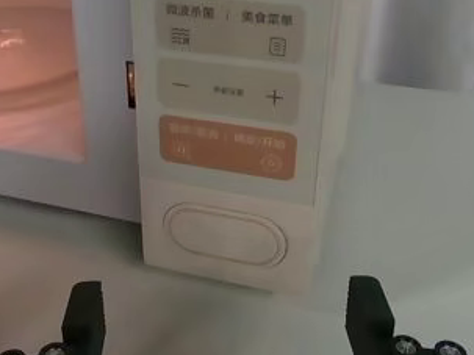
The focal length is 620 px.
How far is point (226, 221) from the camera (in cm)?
27.3
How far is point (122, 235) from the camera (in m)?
0.34
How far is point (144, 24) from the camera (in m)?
0.24
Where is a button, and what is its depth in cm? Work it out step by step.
Position in the image: (205, 230)
Opposite edges: (165, 223), (285, 245)
Apparent size = √((285 − 165)² + (245 − 223)²) = 122 px
Actual size ≈ 5.5 cm
Depth = focal length × actual size ÷ apparent size = 620 × 5.5 ÷ 122 = 28.0 cm
